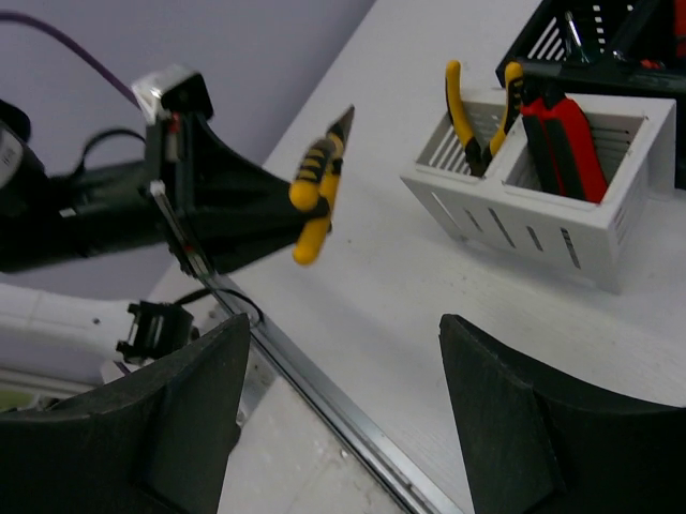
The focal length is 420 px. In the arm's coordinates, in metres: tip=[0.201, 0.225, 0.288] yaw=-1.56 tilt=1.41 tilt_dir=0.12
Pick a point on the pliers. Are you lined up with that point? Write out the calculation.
Pliers: pixel (479, 160)
Going straight down, the gripper lands at: (545, 430)
Error right in the picture: about 0.017 m (measured in the arm's xy plane; from this camera angle, the point appears left of the landing spot)
Error up in the picture: about 0.232 m
Picture right, in the arm's axes = (cos(yaw), sin(yaw)) = (cos(-1.56), sin(-1.56)) = (0.011, -1.000)
Picture up, in the arm's axes = (-sin(yaw), cos(yaw)) = (1.000, 0.011)
Move = error right * picture right + error up * picture up = 0.017 * (0.011, -1.000) + 0.232 * (1.000, 0.011) = (0.232, -0.014) m
Goal = tip + move = (0.201, 0.225) + (0.232, -0.014) = (0.433, 0.211) m
Distance to move = sqrt(0.232^2 + (-0.014)^2) = 0.232 m
Lined up (within 0.02 m)? 0.232 >= 0.02, so no
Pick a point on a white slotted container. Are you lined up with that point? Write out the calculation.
White slotted container: pixel (501, 209)
Going straight down, the gripper lands at: (545, 430)
Error right in the picture: about 0.029 m (measured in the arm's xy plane; from this camera angle, the point appears left of the landing spot)
Error up in the picture: about 0.152 m
Picture right, in the arm's axes = (cos(yaw), sin(yaw)) = (cos(-1.56), sin(-1.56)) = (0.011, -1.000)
Picture up, in the arm's axes = (-sin(yaw), cos(yaw)) = (1.000, 0.011)
Move = error right * picture right + error up * picture up = 0.029 * (0.011, -1.000) + 0.152 * (1.000, 0.011) = (0.152, -0.027) m
Goal = tip + move = (0.201, 0.225) + (0.152, -0.027) = (0.353, 0.198) m
Distance to move = sqrt(0.152^2 + (-0.027)^2) = 0.154 m
Lined up (within 0.02 m)? 0.154 >= 0.02, so no
